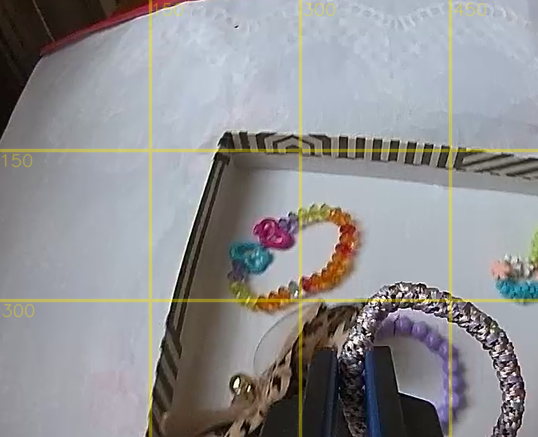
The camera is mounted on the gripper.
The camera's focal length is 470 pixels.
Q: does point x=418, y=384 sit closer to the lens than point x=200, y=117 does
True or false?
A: True
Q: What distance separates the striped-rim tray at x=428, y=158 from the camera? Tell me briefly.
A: In camera coordinates, the striped-rim tray at x=428, y=158 has a depth of 266 mm.
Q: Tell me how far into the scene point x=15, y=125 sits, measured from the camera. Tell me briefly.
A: Along the camera's viewing axis, point x=15, y=125 is 357 mm out.
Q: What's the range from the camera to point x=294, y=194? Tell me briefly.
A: From where the picture was taken, point x=294, y=194 is about 293 mm away.
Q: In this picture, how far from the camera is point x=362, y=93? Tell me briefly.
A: Point x=362, y=93 sits 300 mm from the camera.
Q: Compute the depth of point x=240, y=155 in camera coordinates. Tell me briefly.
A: In this image, the depth of point x=240, y=155 is roughly 296 mm.
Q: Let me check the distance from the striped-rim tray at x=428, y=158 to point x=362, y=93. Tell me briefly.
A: The actual distance between the striped-rim tray at x=428, y=158 and point x=362, y=93 is close to 68 mm.
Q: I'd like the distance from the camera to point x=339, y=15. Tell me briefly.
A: Along the camera's viewing axis, point x=339, y=15 is 315 mm out.
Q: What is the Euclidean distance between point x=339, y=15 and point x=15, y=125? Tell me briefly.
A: Between point x=339, y=15 and point x=15, y=125, the distance is 283 mm.
